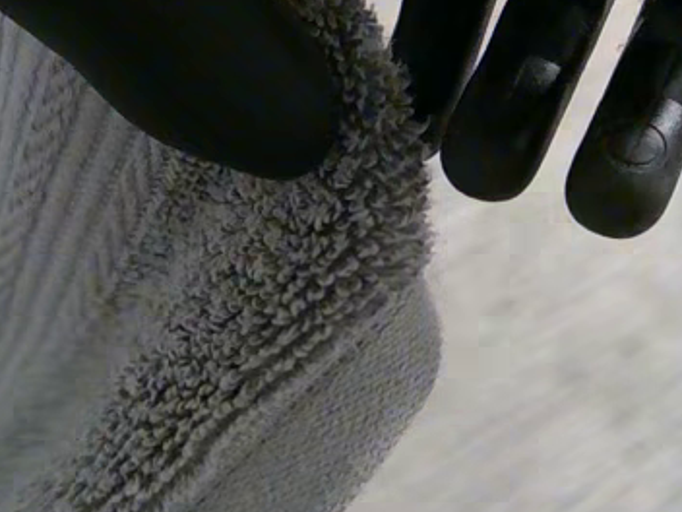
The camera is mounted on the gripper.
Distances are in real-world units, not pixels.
1. what is distance between the point at x=448, y=371 and the point at x=626, y=353
No need to be exact. Say it as you would aloud.
Fourteen centimetres.
2. Give me the direct distance from the point at x=537, y=390 to the point at x=535, y=375. No need to be exact. Say it as you would aloud.
One centimetre.
3. Estimate depth: the point at x=535, y=375. No need to be exact. Say it as you would aloud.
Fifty-eight centimetres.
4. Kindly provide the distance between the point at x=485, y=311 and the point at x=448, y=202. No need to be exact. Say it as you would aloud.
Nine centimetres.
5. Say the depth of the point at x=448, y=371. No need to be exact. Say it as you would aloud.
Fifty-seven centimetres.
6. From the camera, how far is the point at x=537, y=390? No need to be exact. Say it as you would aloud.
Fifty-seven centimetres.
7. I'd like the distance from the camera to the point at x=626, y=353. No need to be exact. Say it as you would aloud.
Fifty-eight centimetres.
